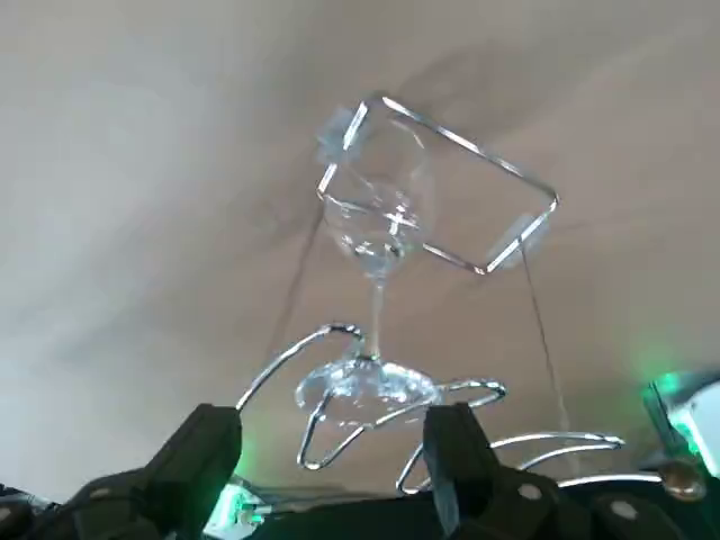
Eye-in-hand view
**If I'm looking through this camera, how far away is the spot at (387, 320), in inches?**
21.4in

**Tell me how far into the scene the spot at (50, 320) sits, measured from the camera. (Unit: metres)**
0.626m

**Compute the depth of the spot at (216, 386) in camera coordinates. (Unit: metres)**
0.705m

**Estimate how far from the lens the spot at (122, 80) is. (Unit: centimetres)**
36.5cm

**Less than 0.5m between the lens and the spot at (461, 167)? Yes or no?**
yes

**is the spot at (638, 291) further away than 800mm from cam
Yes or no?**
no

